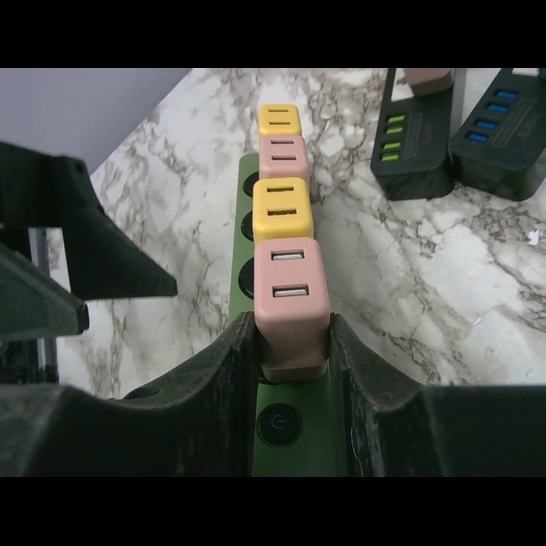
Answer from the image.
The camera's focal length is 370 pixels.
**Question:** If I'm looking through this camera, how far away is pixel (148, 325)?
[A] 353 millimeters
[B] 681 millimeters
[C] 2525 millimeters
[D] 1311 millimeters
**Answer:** [A]

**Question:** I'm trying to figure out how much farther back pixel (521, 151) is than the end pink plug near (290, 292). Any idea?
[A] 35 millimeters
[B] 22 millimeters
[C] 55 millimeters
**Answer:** [C]

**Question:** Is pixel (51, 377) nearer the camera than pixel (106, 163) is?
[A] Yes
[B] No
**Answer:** [A]

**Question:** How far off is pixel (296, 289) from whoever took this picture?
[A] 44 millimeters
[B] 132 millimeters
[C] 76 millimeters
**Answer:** [B]

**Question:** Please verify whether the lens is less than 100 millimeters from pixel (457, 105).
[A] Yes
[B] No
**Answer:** [B]

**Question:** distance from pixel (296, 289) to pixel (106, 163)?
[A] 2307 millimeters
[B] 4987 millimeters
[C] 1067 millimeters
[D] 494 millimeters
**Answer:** [D]

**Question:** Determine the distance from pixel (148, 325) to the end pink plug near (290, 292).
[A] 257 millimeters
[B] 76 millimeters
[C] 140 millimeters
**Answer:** [A]

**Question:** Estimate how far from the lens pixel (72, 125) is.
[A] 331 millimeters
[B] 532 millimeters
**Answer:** [B]

